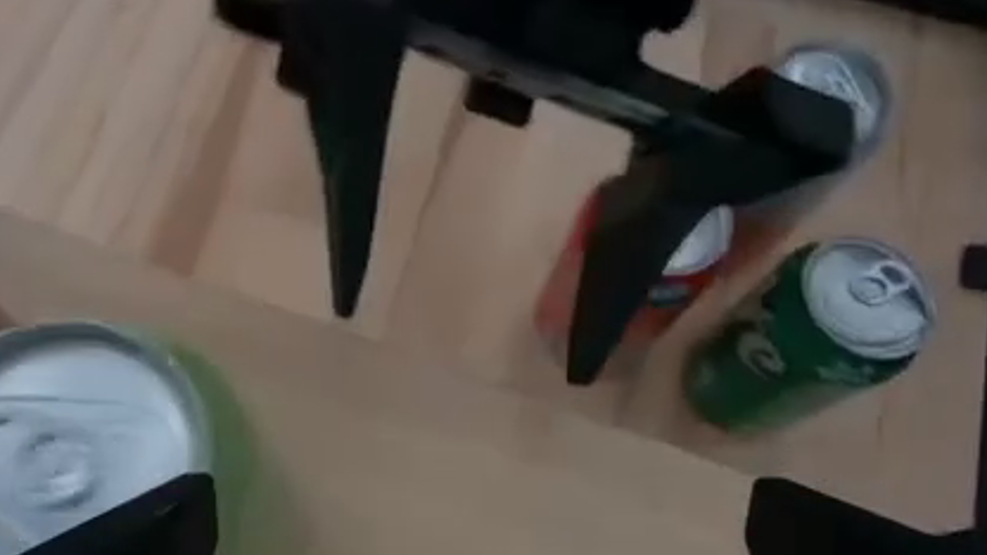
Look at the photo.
Prompt: For this frame, decide whether the end effector is aligned with the green can at (48, 458) to within 0.05 meters.
a. Yes
b. No
Response: b. No

Prompt: How far must I push the gripper forward so the fingertips line up with the green can at (48, 458)?
a. 0.030 meters
b. 0.126 meters
c. 0.061 meters
Response: a. 0.030 meters

